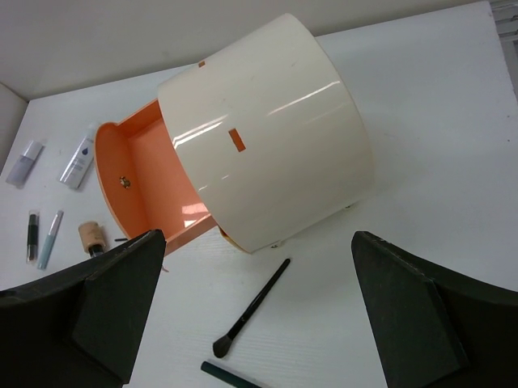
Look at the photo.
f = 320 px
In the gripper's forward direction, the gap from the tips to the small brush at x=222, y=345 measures 0.05 m.
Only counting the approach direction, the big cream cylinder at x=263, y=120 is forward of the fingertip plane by 0.16 m.
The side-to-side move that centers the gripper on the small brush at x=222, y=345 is 0.05 m left.
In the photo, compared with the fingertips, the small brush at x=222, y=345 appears lower.
